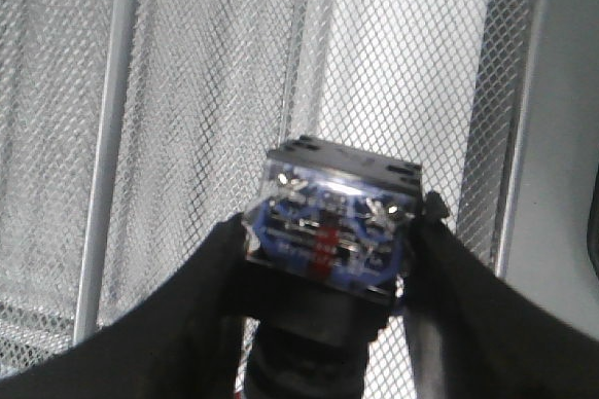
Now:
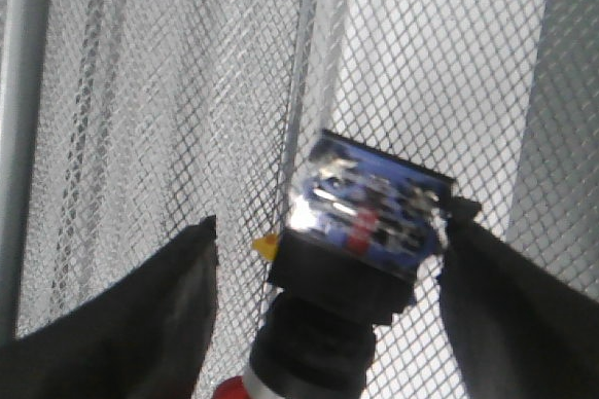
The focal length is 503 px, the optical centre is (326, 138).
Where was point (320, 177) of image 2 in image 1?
moved
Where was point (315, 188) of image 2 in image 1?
moved
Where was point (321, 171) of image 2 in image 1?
moved
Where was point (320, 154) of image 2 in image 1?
moved
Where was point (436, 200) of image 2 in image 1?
moved
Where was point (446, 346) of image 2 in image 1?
hidden
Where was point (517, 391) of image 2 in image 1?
on the gripper
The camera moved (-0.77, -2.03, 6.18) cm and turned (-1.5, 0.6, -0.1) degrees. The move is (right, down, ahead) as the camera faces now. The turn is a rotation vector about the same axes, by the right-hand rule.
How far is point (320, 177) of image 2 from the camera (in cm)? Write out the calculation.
Match in image 1: it moved, so can't triangulate
Depth ≈ 11.5 cm
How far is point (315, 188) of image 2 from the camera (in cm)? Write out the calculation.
Match in image 1: it moved, so can't triangulate
Depth ≈ 11.5 cm
